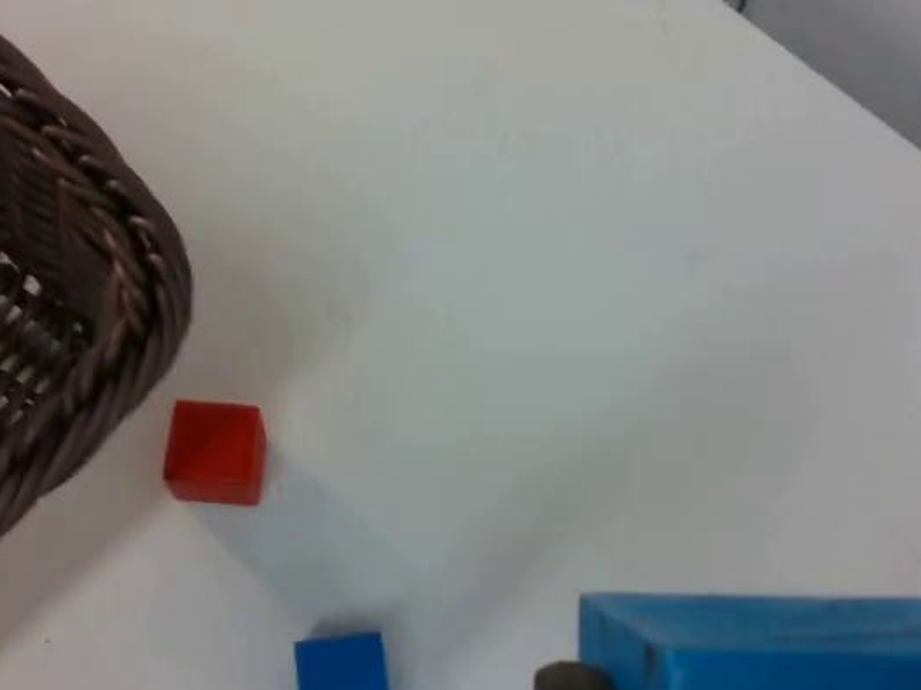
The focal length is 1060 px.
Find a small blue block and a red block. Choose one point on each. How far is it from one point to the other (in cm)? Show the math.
Small blue block: at (341, 671), depth ≈ 34.0 cm
Red block: at (215, 441), depth ≈ 36.5 cm
Gap across the image ≈ 8.7 cm
Depth gap = 36.5 − 34.0 = 2.5 cm
Distance = √(gap across the image² + depth gap²) = √(8.7² + 2.5²) = 9.1 cm
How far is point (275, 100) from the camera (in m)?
0.445
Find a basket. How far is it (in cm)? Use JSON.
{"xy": [30, 275], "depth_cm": 39.7}
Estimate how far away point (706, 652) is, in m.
0.087
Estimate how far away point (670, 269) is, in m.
0.429
